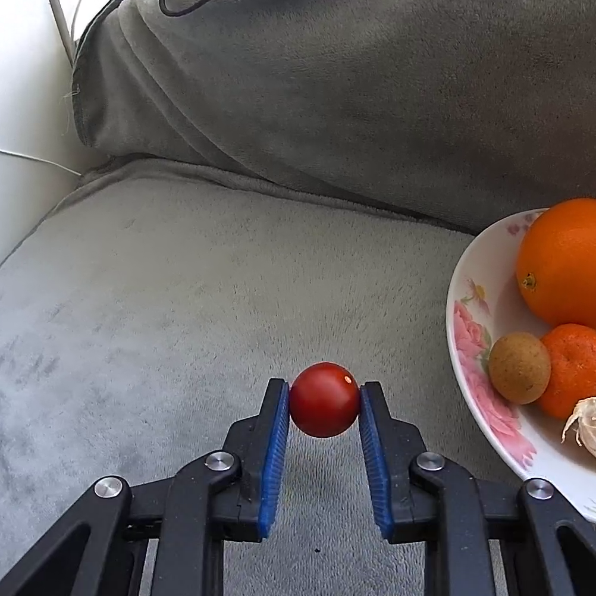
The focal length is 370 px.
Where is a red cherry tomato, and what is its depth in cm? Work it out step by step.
Position in the image: (325, 391)
Edge pixels: (324, 362), (324, 437)
Size in pixels = 437 - 362 = 75 px
Physical size ≈ 2.5 cm
Distance from the camera = focal length × physical size / size in pixels = 370 × 2.5 / 75 = 12.3 cm
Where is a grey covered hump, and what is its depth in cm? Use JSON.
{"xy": [467, 77], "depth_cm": 14.5}
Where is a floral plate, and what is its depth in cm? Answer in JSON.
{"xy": [487, 308], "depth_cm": 15.9}
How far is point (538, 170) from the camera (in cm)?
17.0
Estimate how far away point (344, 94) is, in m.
0.185
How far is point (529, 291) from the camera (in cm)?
14.7
